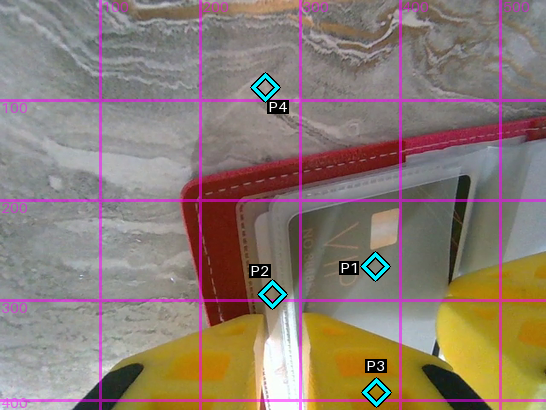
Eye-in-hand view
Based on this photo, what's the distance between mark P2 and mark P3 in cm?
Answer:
That's roughly 3.6 cm.
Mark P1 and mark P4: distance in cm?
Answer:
Just about 5.6 cm.
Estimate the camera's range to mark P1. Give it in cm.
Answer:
Looks like 9.3 cm.
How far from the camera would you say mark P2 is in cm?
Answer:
Roughly 8.6 cm from the viewpoint.
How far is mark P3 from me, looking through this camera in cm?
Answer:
Its depth is about 5.7 cm.
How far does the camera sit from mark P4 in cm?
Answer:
About 7.3 cm.
